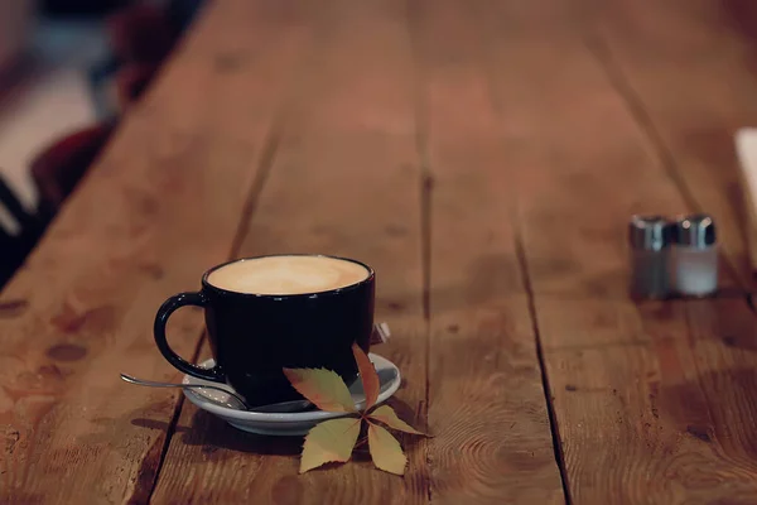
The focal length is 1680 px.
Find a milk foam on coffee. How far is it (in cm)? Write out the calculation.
Pixel: (288, 275)
Edges: (208, 278), (367, 272)
Apparent span = sqrt((367 - 208)^2 + (278 - 272)^2) = 159 px
Actual span: about 10.7 cm
Depth = focal length * actual span / apparent span = 1680 * 10.7 / 159 = 113.1 cm
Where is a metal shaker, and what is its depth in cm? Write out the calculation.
Pixel: (650, 256)
Edges: (649, 216), (650, 297)
Apparent span = sqrt((650 - 649)^2 + (297 - 216)^2) = 81 px
Actual span: about 6.7 cm
Depth = focal length * actual span / apparent span = 1680 * 6.7 / 81 = 139.0 cm
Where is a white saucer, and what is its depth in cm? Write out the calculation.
Pixel: (285, 418)
Edges: (189, 400), (399, 385)
Apparent span = sqrt((399 - 189)^2 + (400 - 385)^2) = 211 px
Actual span: about 13.4 cm
Depth = focal length * actual span / apparent span = 1680 * 13.4 / 211 = 106.7 cm
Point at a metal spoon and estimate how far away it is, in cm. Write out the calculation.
Pixel: (235, 397)
Edges: (121, 376), (305, 409)
Apparent span = sqrt((305 - 121)^2 + (409 - 376)^2) = 187 px
Actual span: about 12.1 cm
Depth = focal length * actual span / apparent span = 1680 * 12.1 / 187 = 108.7 cm
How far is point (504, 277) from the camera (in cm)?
147.4
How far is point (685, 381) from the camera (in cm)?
118.9
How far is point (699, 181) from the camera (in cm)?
178.8
